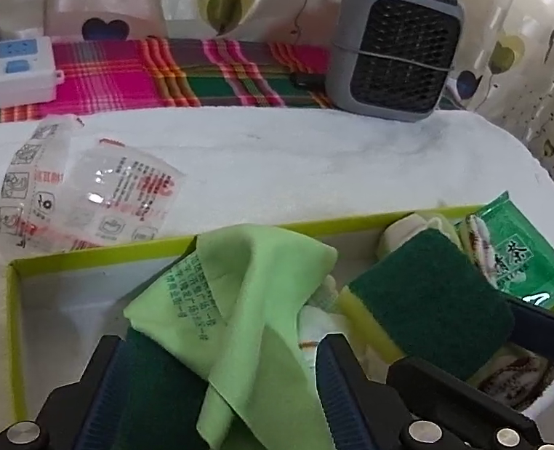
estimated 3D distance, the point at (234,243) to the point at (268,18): 36 cm
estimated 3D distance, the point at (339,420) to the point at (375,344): 6 cm
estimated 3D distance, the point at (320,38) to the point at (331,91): 14 cm
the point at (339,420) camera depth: 10 cm
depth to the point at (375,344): 15 cm
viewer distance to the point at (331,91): 38 cm
